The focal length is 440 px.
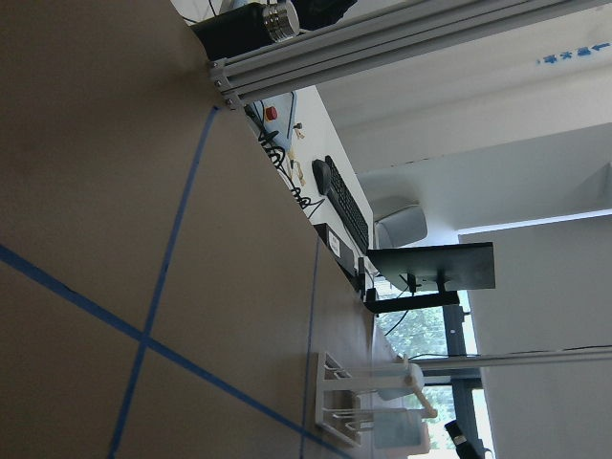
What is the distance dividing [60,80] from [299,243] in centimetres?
52.2

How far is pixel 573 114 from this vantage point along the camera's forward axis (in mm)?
2231

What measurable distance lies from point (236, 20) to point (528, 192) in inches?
95.31

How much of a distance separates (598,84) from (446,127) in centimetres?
76.3

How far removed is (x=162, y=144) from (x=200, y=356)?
246 millimetres

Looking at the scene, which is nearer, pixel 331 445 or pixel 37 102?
pixel 37 102

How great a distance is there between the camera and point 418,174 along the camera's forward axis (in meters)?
2.548

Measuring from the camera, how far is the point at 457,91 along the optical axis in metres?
2.473

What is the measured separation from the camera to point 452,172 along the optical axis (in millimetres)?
2510

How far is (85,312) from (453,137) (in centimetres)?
237.2

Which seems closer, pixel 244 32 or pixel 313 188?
pixel 244 32

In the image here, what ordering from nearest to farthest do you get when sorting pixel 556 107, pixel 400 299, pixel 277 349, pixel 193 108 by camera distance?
pixel 193 108, pixel 277 349, pixel 400 299, pixel 556 107

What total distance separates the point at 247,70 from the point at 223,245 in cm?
24.0

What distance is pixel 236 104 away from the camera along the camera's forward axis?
2.141 feet

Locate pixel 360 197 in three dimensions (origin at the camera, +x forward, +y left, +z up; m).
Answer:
(1.791, -0.220, 0.140)

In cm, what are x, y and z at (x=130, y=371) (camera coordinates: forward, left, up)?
(41.1, 16.3, -12.9)

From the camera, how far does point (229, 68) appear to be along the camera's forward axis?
607mm

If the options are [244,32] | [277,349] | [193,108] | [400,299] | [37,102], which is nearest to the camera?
[37,102]

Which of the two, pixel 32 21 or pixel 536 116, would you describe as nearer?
pixel 32 21

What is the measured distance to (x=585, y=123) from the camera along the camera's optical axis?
218.3 cm

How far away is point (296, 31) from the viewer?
0.652 meters

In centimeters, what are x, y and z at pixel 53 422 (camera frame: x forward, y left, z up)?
(33.2, 19.0, -14.3)

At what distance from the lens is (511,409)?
233.3cm
